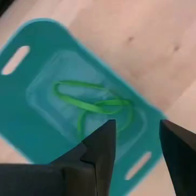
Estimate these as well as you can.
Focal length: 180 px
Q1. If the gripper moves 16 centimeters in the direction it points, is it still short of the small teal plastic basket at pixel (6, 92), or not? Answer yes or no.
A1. no

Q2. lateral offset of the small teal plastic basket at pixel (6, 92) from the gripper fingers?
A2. Should be 12.1 centimeters left.

